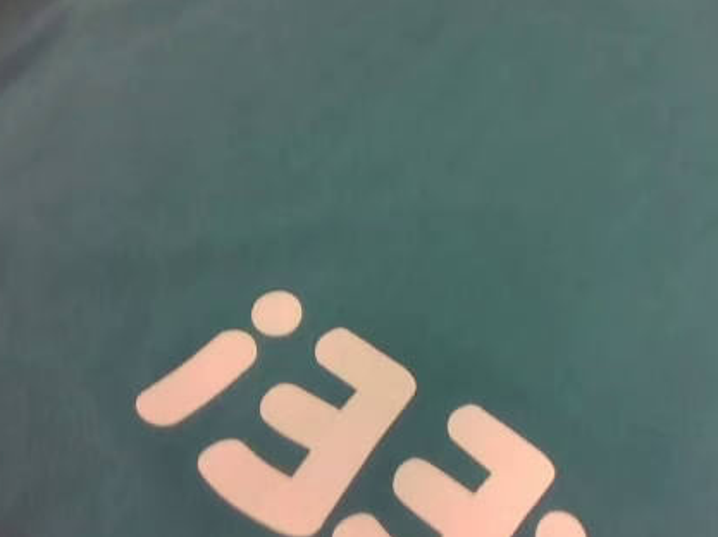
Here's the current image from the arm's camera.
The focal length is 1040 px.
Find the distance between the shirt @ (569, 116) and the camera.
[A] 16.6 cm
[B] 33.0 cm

[B]

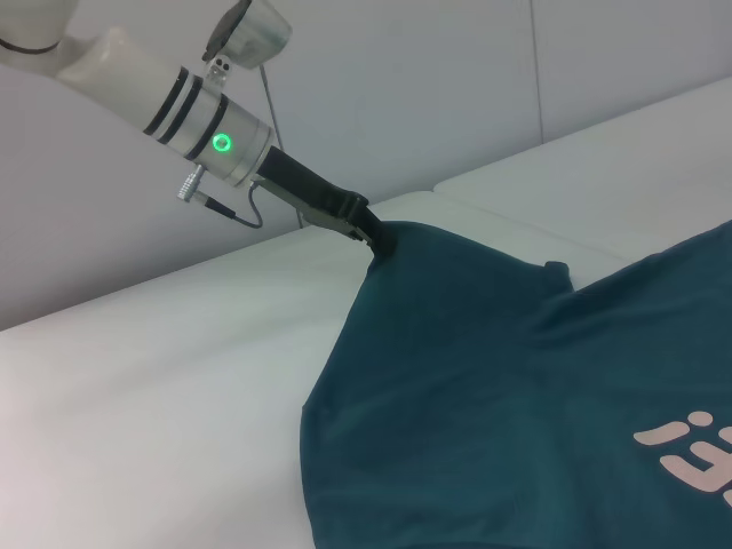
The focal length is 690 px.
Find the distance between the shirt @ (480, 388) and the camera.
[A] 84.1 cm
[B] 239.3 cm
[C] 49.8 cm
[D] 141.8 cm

[C]

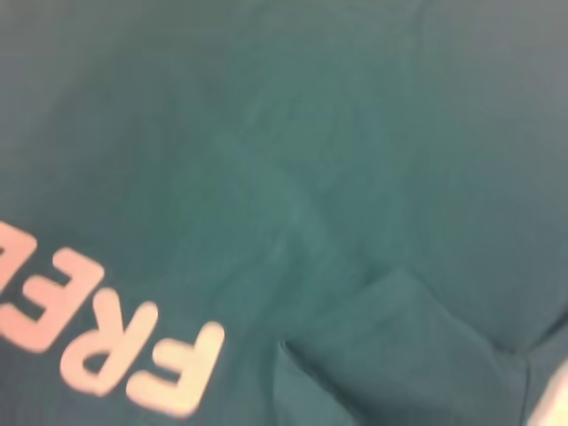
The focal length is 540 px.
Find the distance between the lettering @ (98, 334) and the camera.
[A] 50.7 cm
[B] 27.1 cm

[B]

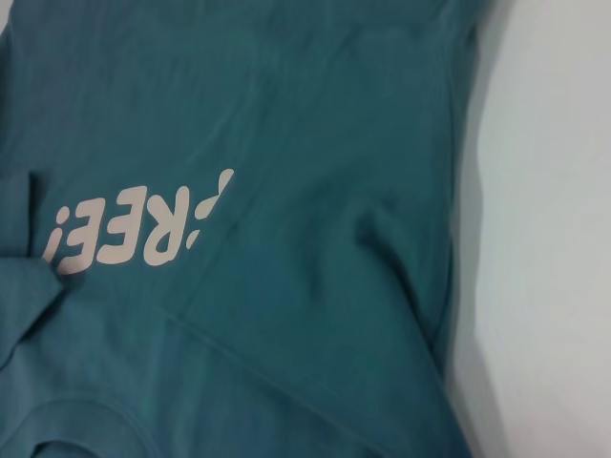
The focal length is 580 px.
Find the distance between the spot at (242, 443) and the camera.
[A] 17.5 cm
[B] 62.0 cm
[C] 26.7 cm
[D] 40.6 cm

[C]

